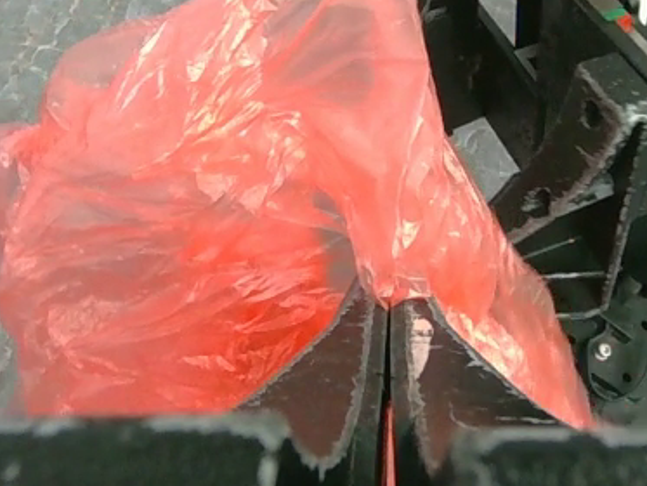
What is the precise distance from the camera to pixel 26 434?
36mm

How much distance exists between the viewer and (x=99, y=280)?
158mm

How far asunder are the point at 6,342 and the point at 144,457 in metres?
0.372

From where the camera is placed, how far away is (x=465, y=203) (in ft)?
0.484

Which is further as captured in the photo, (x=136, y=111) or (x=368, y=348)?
(x=136, y=111)

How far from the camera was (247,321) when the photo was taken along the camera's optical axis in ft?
0.493

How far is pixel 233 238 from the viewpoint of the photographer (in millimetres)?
151

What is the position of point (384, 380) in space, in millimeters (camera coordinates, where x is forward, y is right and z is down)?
(98, 8, 18)

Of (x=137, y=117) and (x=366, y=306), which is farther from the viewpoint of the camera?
(x=137, y=117)

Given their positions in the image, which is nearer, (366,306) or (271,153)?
(366,306)

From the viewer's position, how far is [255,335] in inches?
5.89

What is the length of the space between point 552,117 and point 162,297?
0.483ft

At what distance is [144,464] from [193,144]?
12.3 cm

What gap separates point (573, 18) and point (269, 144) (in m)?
0.103

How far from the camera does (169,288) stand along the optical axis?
0.154m

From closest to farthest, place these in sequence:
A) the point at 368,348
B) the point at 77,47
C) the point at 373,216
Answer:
the point at 368,348
the point at 373,216
the point at 77,47

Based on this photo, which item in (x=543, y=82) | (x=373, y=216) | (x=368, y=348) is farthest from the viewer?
(x=543, y=82)

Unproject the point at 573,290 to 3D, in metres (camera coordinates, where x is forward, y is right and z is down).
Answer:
(0.243, 0.083, 0.016)

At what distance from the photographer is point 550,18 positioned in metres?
0.210

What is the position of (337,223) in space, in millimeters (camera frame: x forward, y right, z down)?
(145, 3, -4)

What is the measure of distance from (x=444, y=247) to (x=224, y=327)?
46 millimetres

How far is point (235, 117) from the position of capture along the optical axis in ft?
0.495

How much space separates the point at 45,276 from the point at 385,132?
3.01 inches
